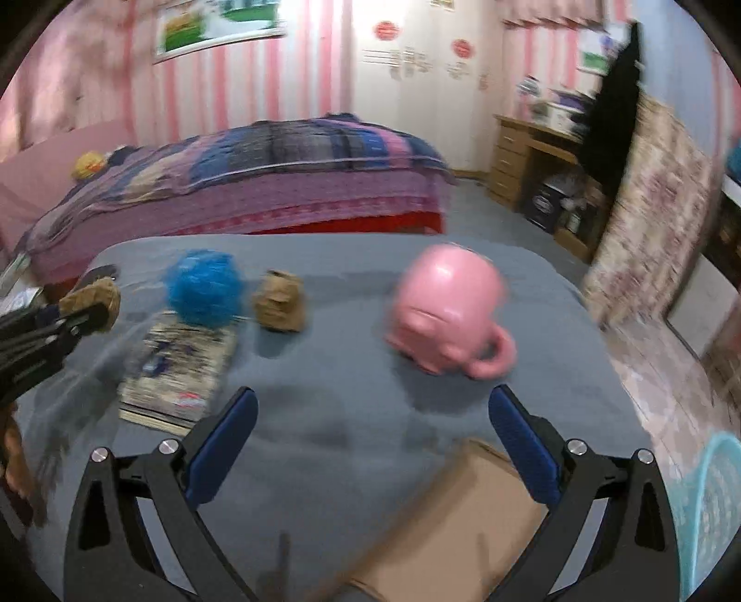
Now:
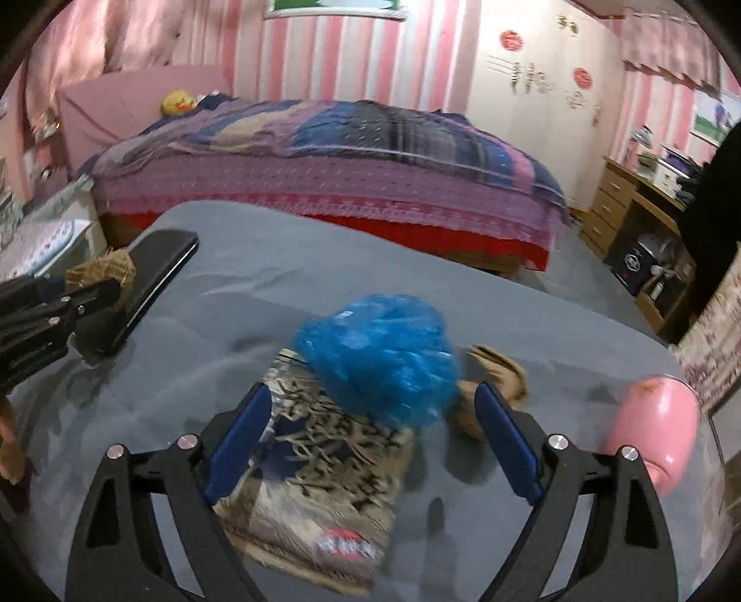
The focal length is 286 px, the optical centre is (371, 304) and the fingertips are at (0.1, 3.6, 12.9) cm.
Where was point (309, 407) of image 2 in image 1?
[176, 332]
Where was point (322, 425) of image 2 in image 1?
[181, 339]
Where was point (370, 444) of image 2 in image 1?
[204, 341]
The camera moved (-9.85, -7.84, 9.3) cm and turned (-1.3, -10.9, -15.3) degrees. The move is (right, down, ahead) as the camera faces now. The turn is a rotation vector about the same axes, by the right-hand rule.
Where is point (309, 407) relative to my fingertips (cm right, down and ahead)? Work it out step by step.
In image 1: (176, 332)
Lens distortion: too large to triangulate
Estimated depth ≈ 14.7 cm
Right of the camera ≈ -3.4 cm
Down from the camera ≈ 5.6 cm
From the fingertips = (right, down, depth) - fingertips = (-3.4, 5.6, 14.7) - (0.1, 3.6, 12.9) = (-3.5, 2.0, 1.8) cm
Between the fingers? no
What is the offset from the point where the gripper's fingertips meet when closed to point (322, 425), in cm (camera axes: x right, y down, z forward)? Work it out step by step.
In image 1: (181, 339)
Lens distortion: too large to triangulate
Estimated depth ≈ 14.0 cm
Right of the camera ≈ -2.6 cm
Down from the camera ≈ 6.4 cm
From the fingertips = (right, down, depth) - fingertips = (-2.6, 6.4, 14.0) - (0.1, 3.6, 12.9) = (-2.7, 2.8, 1.1) cm
Between the fingers? no
